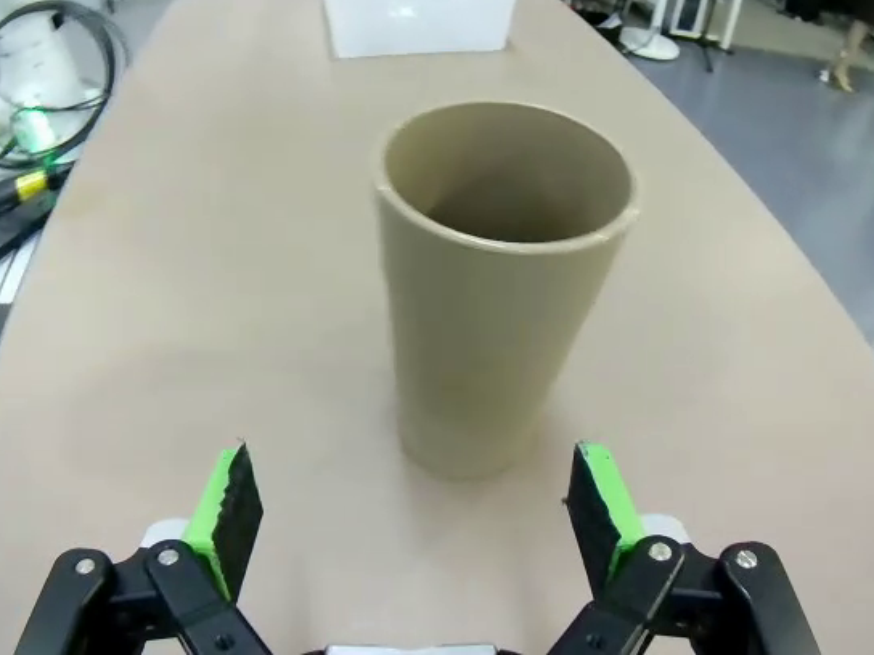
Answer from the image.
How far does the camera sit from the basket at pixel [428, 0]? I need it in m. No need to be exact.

Estimated at 0.56 m.

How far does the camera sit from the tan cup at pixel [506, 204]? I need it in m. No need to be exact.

Estimated at 0.23 m.

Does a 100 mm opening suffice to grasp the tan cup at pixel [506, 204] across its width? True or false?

true

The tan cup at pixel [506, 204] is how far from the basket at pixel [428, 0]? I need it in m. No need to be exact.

Around 0.43 m.

